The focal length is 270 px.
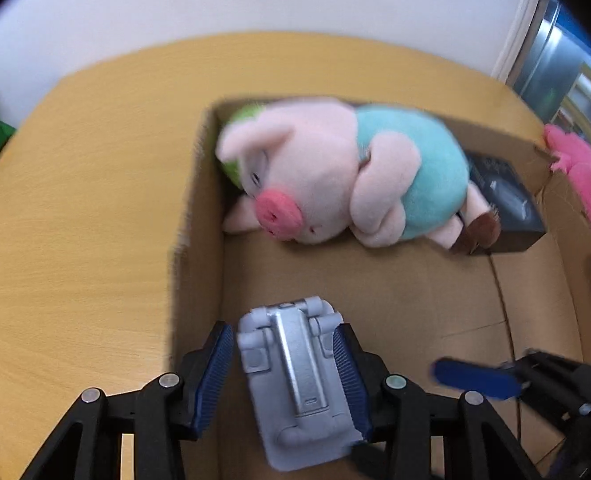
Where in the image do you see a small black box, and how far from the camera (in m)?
[507, 202], 0.211 m

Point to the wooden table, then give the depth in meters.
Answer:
[72, 224], 0.219 meters

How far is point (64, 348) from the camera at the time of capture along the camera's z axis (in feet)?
0.52

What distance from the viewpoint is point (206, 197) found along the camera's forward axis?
0.17 m

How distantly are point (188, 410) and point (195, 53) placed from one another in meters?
0.60

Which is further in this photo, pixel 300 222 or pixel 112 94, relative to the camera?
pixel 112 94

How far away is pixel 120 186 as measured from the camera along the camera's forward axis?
24.7 cm

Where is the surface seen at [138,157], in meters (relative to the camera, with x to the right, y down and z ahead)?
(-0.180, -0.098, 0.270)

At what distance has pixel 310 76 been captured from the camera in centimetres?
38.8

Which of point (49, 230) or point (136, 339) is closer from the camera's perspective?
point (136, 339)

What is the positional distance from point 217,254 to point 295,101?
0.13 m

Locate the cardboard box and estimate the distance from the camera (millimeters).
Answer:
(195,197), 152 millimeters

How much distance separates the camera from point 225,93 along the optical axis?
13.59 inches

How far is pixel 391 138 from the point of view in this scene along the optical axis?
15.7cm

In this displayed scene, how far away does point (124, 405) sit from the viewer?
5.9 centimetres

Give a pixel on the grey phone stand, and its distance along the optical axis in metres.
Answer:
[300,386], 0.130 metres

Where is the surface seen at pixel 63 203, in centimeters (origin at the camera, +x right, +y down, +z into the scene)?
(-26.9, -4.8, 23.3)

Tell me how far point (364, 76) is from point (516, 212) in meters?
0.35

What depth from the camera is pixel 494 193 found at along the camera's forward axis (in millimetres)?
214

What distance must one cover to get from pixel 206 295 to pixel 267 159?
96 millimetres

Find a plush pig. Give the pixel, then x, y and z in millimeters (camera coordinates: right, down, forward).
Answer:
(342,175), at (29, -39, 161)
